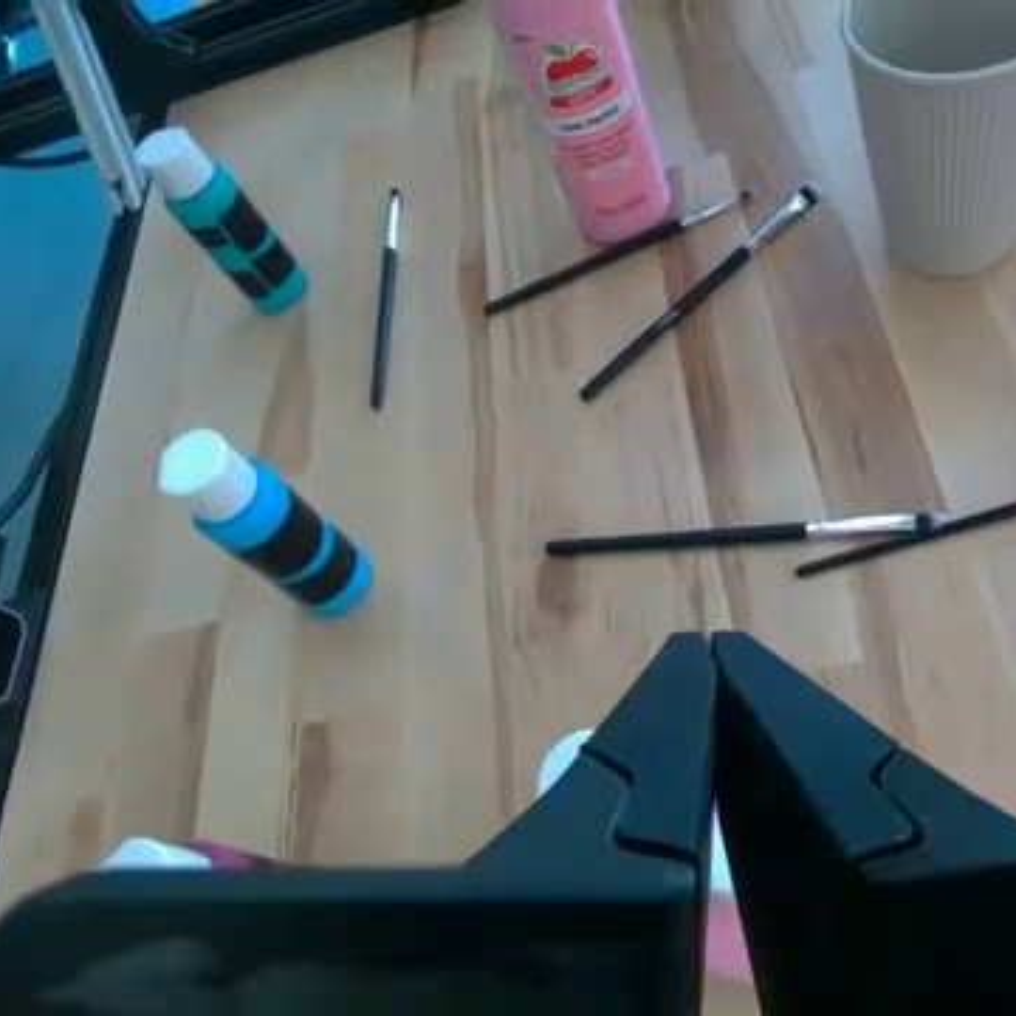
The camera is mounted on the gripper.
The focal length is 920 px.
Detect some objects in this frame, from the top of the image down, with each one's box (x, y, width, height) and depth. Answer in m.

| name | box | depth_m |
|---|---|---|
| pink bottle | [491, 0, 181, 243] | 0.367 |
| blue paint bottle | [135, 127, 173, 186] | 0.431 |
| blue paint bottle | [158, 429, 215, 189] | 0.323 |

